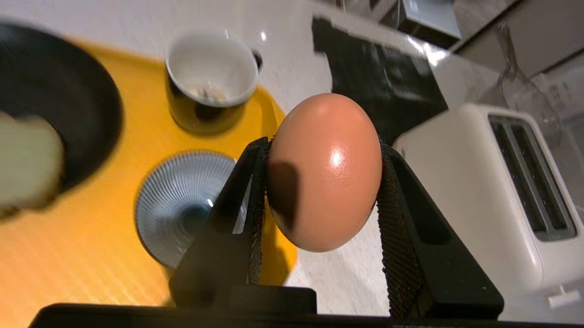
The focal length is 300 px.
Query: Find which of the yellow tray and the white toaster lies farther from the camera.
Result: the white toaster
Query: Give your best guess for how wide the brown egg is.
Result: 4.3 cm
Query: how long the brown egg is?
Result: 6.0 cm
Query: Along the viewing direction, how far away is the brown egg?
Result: 10.0 cm
